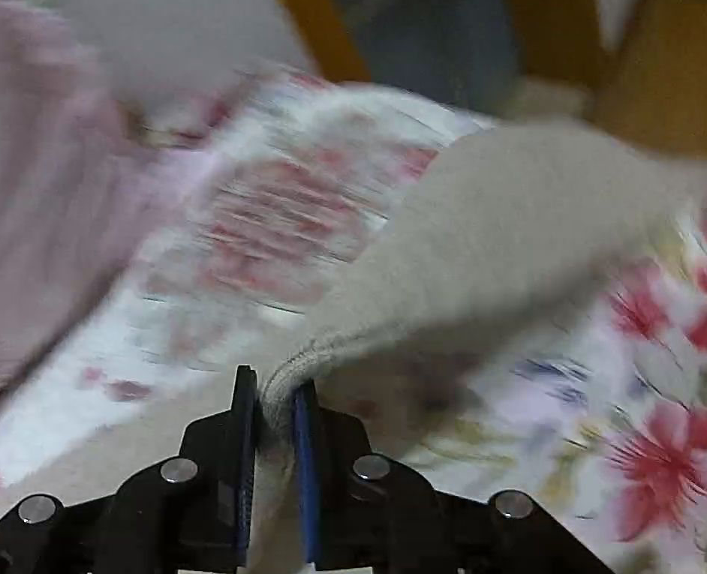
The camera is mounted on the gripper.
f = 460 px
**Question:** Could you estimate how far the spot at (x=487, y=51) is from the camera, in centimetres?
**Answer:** 109.6

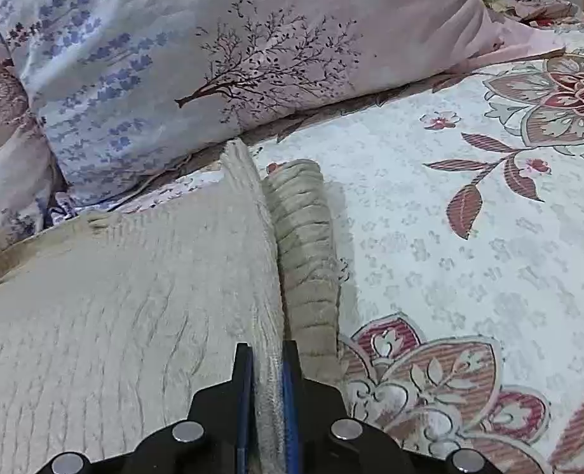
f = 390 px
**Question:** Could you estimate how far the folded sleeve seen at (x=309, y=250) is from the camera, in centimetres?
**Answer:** 18.0

